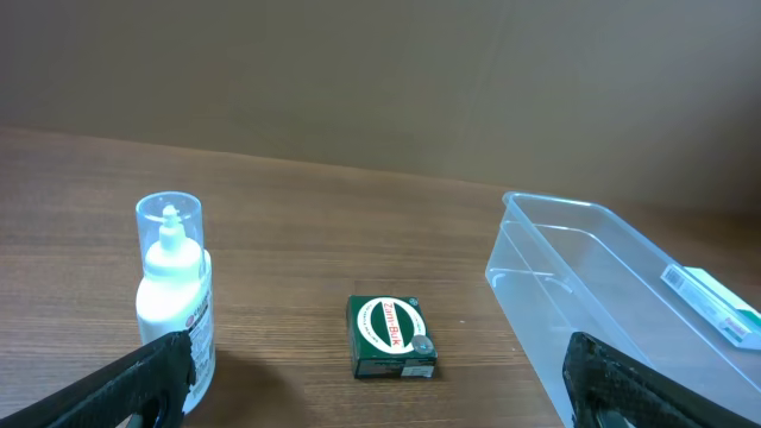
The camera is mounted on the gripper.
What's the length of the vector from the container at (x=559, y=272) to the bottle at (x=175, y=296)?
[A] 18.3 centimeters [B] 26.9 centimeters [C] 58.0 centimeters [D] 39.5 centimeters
[B]
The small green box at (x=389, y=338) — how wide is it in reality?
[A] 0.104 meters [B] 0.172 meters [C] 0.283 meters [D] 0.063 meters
[D]
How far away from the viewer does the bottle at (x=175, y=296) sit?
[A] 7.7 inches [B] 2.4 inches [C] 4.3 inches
[A]
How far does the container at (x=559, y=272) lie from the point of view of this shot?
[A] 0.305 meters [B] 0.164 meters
[A]
